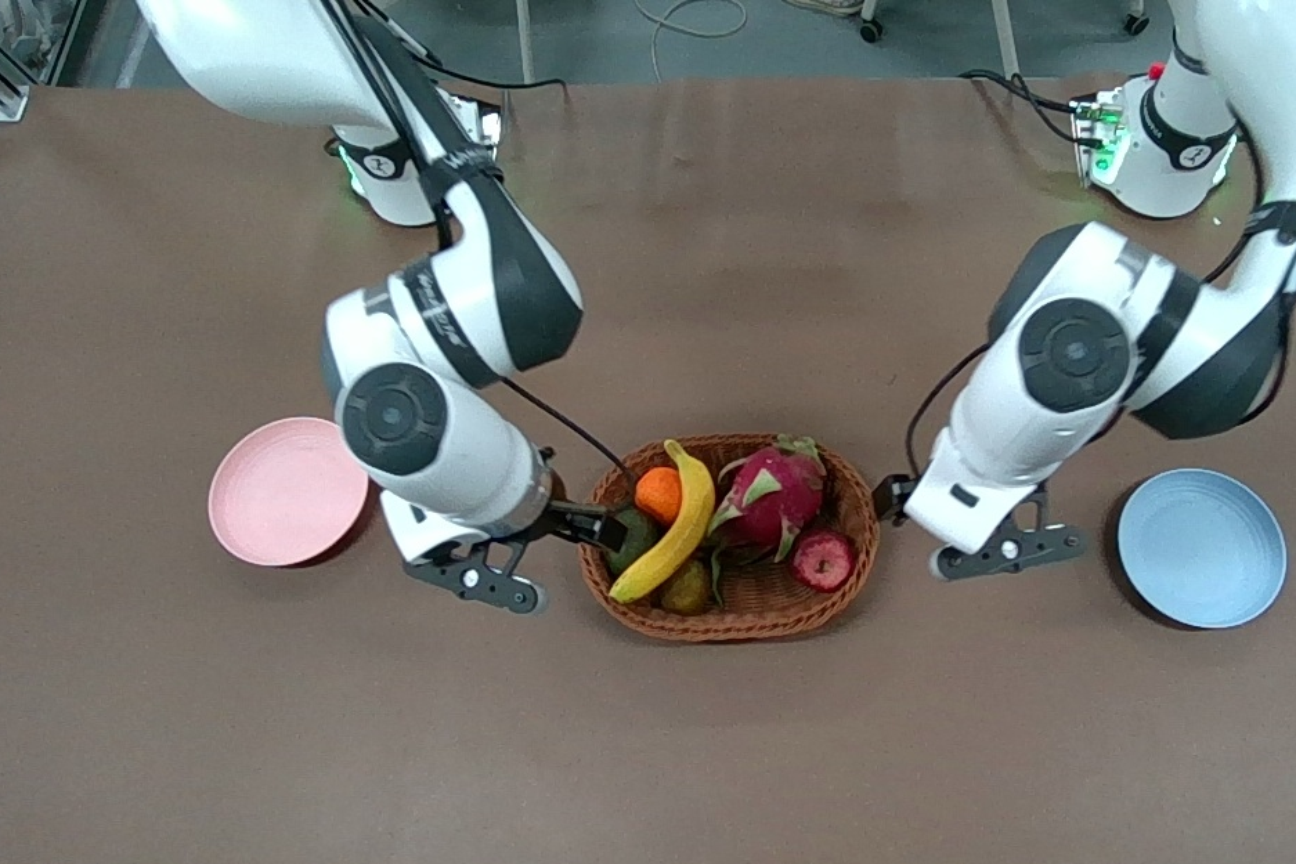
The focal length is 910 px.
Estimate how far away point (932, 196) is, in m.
1.30
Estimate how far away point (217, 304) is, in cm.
125.6
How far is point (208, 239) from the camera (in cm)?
129.6
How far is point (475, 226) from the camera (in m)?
0.62
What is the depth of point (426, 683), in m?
1.06
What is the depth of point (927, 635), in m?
1.07
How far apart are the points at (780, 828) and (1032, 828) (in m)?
0.28
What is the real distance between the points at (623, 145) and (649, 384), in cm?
39.9
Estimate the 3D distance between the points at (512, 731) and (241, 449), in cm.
51.7
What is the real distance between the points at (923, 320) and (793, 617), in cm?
46.2
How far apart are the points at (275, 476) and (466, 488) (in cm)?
70.8
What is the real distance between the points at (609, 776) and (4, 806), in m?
0.68
